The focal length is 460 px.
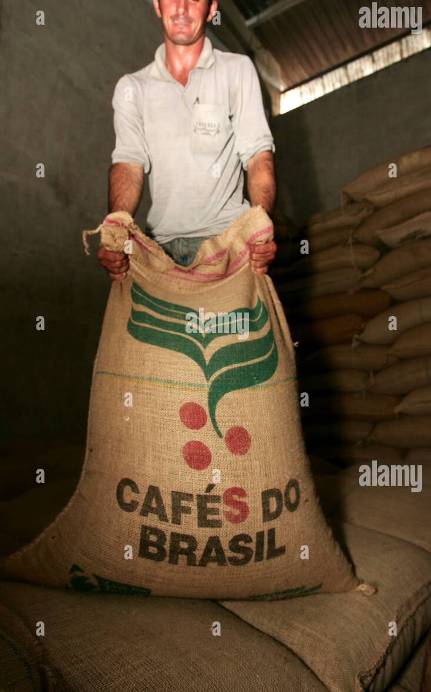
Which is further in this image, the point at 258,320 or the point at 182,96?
the point at 182,96

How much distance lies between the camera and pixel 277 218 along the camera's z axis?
2.98 meters

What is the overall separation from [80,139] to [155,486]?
114 inches

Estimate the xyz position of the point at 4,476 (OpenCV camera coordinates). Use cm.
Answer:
(-83, 51, 178)

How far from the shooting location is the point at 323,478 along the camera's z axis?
168cm

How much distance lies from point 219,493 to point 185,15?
4.21ft

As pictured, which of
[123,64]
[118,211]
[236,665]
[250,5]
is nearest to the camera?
[236,665]

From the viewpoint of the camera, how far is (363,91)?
13.6ft

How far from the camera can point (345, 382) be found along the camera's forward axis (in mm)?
2472

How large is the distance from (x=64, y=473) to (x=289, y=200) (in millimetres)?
3484

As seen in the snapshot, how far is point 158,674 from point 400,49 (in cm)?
514

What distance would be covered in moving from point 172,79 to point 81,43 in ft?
7.66

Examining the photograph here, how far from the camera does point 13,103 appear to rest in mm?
2721

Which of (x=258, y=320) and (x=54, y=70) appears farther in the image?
(x=54, y=70)

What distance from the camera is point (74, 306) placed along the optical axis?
9.76 ft

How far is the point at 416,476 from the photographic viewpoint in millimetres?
1693

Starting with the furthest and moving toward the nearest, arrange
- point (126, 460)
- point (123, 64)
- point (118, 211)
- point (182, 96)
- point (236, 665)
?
1. point (123, 64)
2. point (182, 96)
3. point (118, 211)
4. point (126, 460)
5. point (236, 665)

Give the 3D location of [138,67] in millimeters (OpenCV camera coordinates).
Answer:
(-586, -2129, 3507)

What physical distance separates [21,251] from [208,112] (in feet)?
5.98

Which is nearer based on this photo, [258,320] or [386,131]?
[258,320]

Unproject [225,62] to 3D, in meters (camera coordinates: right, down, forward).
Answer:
(0.03, -0.83, 1.35)

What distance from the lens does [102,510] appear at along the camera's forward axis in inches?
32.3

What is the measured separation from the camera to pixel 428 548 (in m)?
1.21
